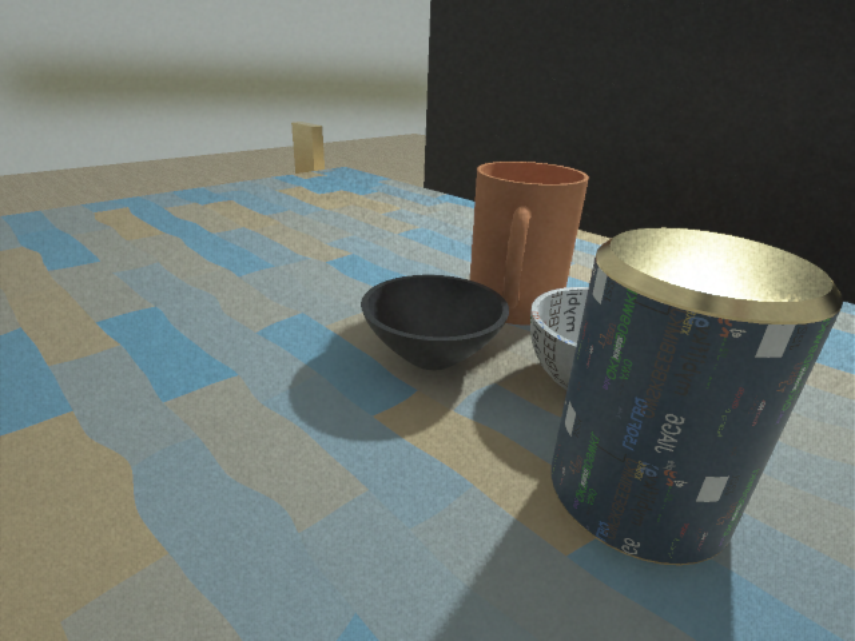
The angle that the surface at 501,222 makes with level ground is 89°.
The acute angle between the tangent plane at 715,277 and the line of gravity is 90°.
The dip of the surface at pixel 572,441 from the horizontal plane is 90°.
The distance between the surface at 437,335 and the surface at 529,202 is 10 cm.
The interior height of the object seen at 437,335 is 3 cm.
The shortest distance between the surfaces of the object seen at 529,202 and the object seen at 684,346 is 9 cm.
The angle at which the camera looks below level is 28°.
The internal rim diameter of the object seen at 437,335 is 8 cm.
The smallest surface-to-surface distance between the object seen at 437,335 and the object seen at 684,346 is 6 cm.
